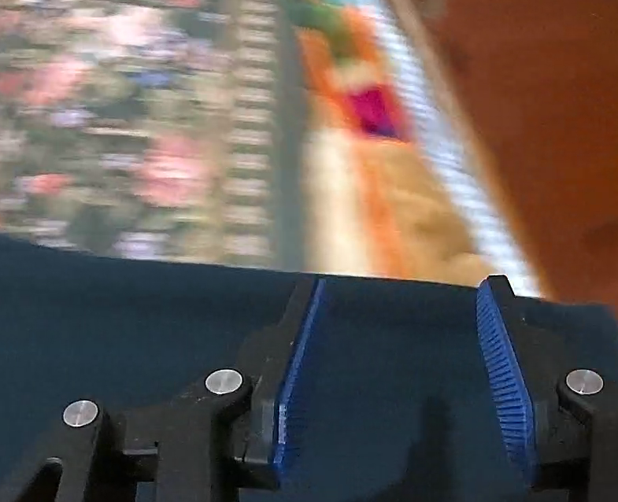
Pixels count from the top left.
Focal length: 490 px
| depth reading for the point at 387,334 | 0.239 m. |
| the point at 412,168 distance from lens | 0.309 m. |
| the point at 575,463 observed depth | 0.063 m. |
